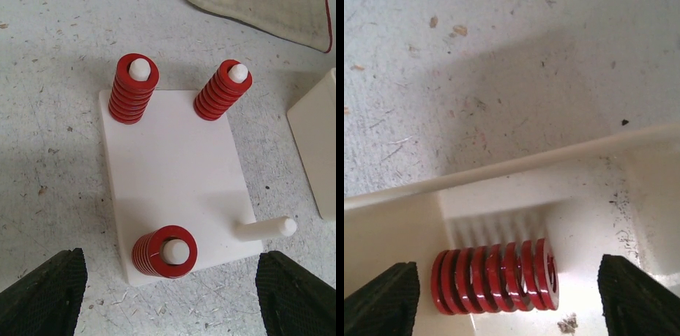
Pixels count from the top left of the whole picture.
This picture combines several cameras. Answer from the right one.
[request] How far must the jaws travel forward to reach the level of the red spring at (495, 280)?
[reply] 15 millimeters
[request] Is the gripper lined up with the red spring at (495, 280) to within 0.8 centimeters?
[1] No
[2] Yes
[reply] 1
